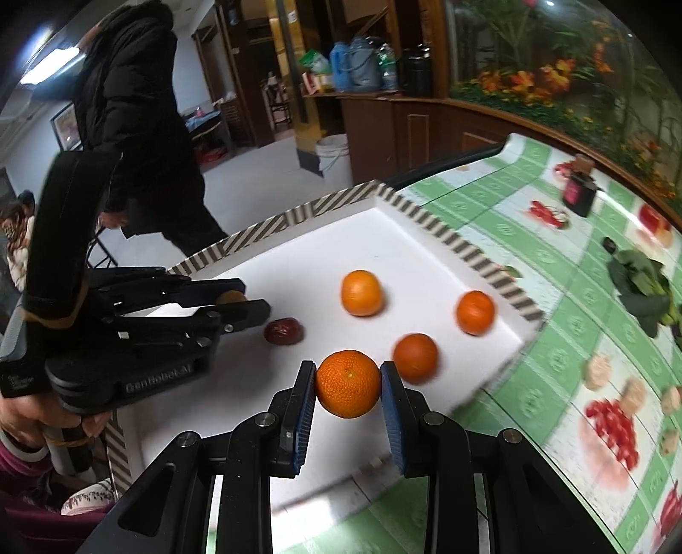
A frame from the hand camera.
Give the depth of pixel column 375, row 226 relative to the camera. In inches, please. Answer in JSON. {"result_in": 10.8}
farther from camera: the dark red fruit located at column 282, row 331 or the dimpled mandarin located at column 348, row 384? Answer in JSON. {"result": "dark red fruit"}
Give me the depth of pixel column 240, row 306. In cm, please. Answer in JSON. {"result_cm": 15.7}
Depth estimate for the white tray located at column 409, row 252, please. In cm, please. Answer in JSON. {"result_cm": 24.5}
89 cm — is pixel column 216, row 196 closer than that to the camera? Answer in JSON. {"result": false}
